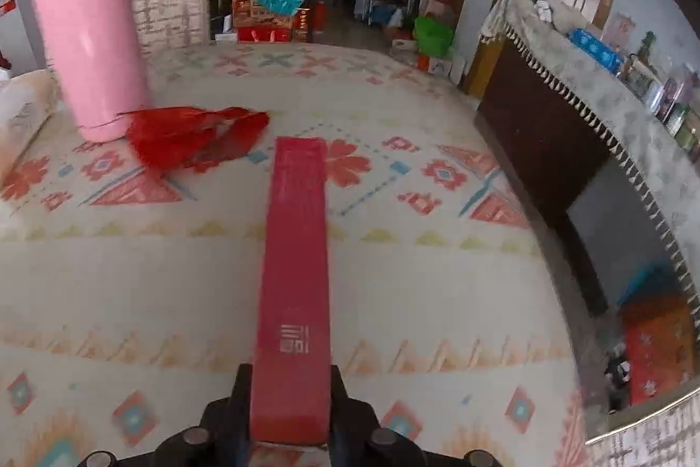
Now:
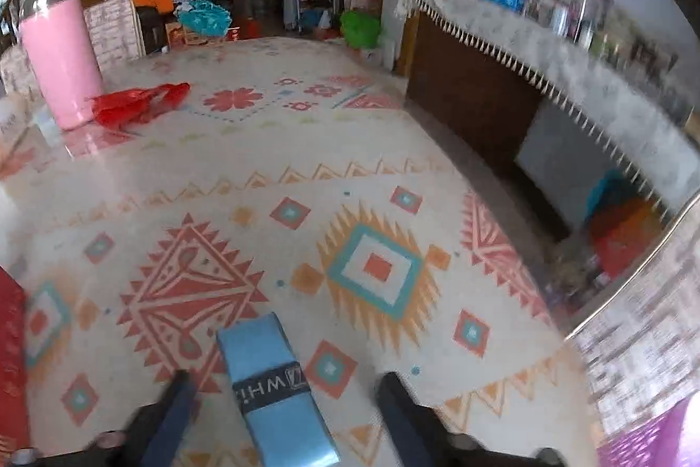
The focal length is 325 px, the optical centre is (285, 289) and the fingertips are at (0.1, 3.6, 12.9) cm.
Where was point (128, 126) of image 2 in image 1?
[176, 173]
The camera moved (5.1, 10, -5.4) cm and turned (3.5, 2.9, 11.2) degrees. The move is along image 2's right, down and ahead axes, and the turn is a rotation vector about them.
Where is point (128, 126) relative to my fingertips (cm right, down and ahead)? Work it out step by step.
Match in image 1: (176, 173)
Lens distortion: too large to triangulate
Depth by eye ≈ 24.6 cm
Right of the camera ≈ -14.4 cm
Down from the camera ≈ -15.0 cm
Offset = (right, down, depth) - fingertips = (-14.4, -15.0, 24.6) - (0.1, 3.6, 12.9) = (-14.5, -18.6, 11.7) cm
Between the fingers? no
